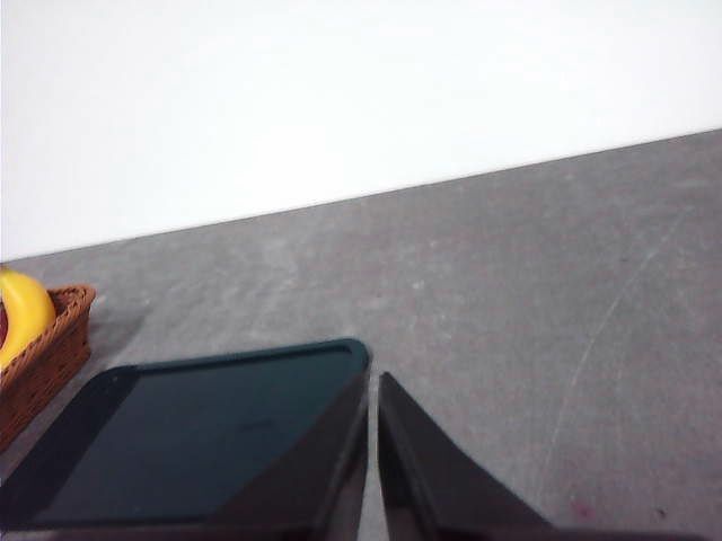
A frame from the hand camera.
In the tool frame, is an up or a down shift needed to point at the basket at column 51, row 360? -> Shift down.
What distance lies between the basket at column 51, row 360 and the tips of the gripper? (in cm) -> Close to 44.7 cm.
